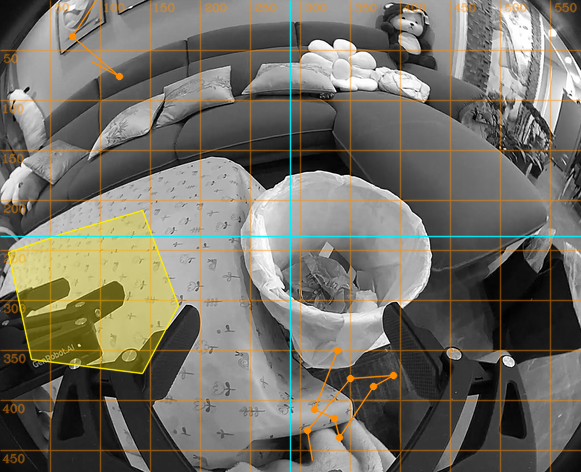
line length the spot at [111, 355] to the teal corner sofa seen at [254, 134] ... 873 mm.
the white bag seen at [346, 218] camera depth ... 409 mm.
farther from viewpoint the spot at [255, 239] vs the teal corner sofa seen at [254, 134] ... The teal corner sofa seen at [254, 134].
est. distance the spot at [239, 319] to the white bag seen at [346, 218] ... 265 mm.
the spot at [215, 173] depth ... 457 mm.
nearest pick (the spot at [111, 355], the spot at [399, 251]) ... The spot at [111, 355].
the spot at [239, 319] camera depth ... 240 mm.
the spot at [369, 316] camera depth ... 209 mm.
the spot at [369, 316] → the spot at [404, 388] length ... 529 mm.
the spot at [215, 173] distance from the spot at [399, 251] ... 391 mm.
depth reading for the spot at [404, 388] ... 494 mm.
